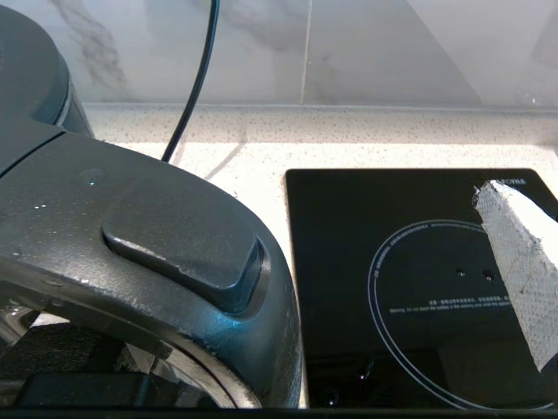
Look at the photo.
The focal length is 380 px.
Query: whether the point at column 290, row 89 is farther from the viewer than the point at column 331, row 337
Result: yes
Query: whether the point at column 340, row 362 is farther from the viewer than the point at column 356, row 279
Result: no
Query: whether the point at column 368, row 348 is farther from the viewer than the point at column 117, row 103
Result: no
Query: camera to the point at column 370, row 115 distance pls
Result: Around 46.0 centimeters.
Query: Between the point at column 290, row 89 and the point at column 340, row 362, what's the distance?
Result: roughly 29.7 centimeters
